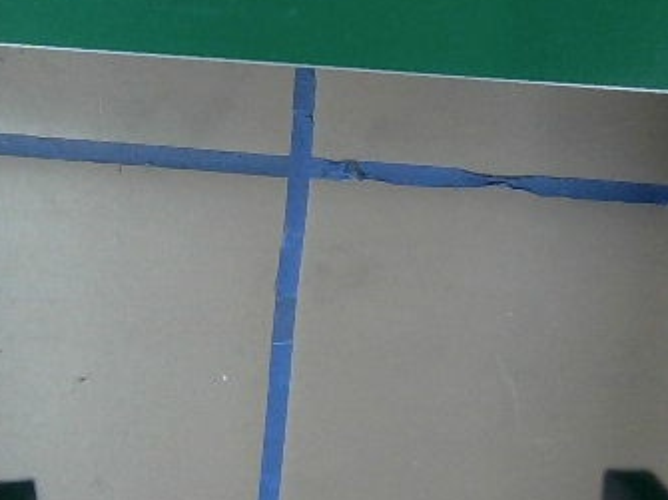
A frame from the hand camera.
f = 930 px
> Work out how far point column 489, row 273 is from the camera's viewpoint. [cm] Use a full sentence.
The camera's distance to point column 489, row 273 comes out to 44.8 cm.
> how far apart point column 579, row 413 and point column 172, row 461
[cm] Use a full sentence.
The distance of point column 579, row 413 from point column 172, row 461 is about 19.6 cm.
> Need depth of point column 521, row 485 from the camera. [cm] Use a full sentence.
From the viewpoint of this photo, point column 521, row 485 is 47.2 cm away.
> Quick one: point column 607, row 16 nearer the lens than point column 154, row 379? Yes or no?
Yes.
